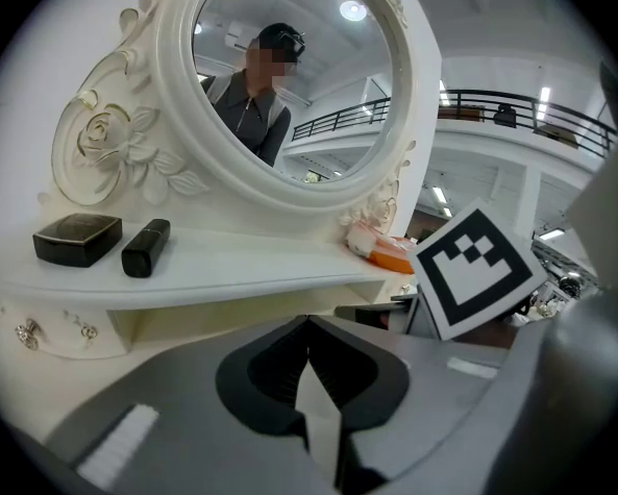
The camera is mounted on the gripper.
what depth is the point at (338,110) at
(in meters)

3.544 meters or so.

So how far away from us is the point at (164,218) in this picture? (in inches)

Roughly 5.9 inches.

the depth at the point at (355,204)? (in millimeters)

Approximately 315 millimeters.

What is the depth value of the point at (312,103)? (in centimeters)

I'd estimate 419.9 centimeters.

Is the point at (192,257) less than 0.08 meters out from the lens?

No

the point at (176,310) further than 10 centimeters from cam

Yes

